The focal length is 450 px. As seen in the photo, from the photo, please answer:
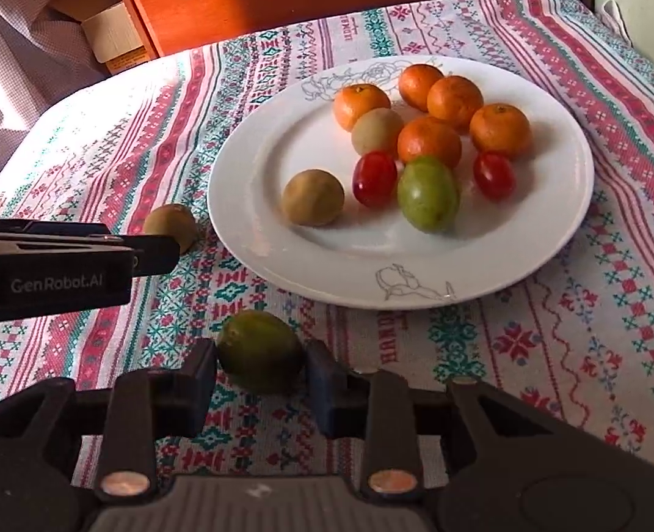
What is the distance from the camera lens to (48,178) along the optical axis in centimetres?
32.8

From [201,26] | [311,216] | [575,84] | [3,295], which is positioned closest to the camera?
[3,295]

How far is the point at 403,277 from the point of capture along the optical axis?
179 mm

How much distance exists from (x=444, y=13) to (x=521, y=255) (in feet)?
0.91

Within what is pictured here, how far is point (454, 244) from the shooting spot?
0.19 m

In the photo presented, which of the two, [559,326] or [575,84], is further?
[575,84]

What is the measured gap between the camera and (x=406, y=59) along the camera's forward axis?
0.951ft

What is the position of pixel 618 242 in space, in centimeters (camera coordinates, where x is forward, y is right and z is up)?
(17.9, 13.6, 0.9)

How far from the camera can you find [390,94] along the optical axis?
28.1 cm

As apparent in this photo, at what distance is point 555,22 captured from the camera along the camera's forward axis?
315 mm

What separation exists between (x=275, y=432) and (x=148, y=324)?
0.09 m

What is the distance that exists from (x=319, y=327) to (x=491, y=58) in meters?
0.24

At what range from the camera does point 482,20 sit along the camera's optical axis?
13.20 inches

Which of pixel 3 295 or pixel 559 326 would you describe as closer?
pixel 3 295

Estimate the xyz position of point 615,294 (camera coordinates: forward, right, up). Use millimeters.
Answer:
(163, 122, -13)

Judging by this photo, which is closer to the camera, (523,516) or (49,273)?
(523,516)

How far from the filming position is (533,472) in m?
0.06

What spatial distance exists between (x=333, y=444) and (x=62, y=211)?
24.5 cm

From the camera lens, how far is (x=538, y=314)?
16.9 centimetres

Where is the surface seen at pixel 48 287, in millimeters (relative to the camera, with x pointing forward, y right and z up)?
(112, -78, -7)

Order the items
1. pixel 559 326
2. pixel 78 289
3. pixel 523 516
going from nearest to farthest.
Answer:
1. pixel 523 516
2. pixel 78 289
3. pixel 559 326

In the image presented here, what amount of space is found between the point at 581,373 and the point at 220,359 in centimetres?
13.0

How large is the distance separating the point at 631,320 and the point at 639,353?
1.5 cm
